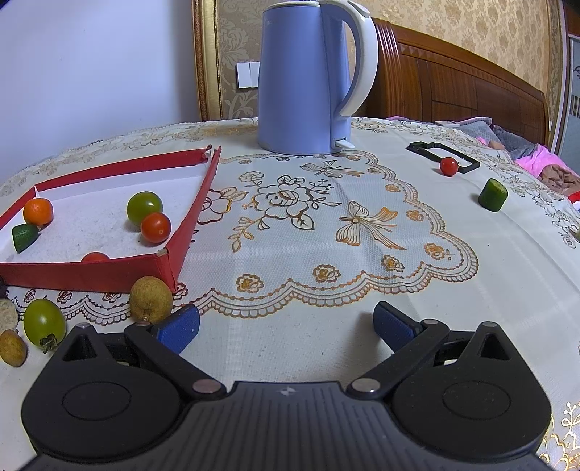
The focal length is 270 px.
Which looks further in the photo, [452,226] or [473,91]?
[473,91]

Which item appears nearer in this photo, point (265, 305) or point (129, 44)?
point (265, 305)

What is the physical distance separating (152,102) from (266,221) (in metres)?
0.839

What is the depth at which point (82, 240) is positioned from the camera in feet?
0.702

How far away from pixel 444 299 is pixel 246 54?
0.866 meters

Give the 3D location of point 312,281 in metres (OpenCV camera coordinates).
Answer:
(0.016, 0.026, 0.177)

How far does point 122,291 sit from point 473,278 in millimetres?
257

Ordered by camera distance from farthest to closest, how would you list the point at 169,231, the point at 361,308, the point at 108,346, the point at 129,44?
1. the point at 129,44
2. the point at 169,231
3. the point at 361,308
4. the point at 108,346

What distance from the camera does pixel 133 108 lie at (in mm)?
752

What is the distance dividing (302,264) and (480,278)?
0.141m

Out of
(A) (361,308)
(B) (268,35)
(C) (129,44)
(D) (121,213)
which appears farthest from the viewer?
(C) (129,44)

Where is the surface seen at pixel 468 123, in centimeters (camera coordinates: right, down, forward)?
(80.5, -53.0, 93.1)

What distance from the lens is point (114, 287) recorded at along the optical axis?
0.159 m

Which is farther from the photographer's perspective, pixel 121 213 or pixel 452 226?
pixel 121 213

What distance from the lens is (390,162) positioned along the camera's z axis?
13.91 inches

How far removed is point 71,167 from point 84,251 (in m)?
0.361

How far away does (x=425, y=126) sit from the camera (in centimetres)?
57.3

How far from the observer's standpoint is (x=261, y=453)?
37mm

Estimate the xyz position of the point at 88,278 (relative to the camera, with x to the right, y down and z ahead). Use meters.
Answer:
(-0.139, 0.026, 0.152)

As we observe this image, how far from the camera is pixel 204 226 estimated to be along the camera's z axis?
0.232 meters

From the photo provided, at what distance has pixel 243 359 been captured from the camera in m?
0.132

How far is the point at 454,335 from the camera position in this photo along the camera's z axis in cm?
8.3

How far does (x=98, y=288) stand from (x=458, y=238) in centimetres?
29.8
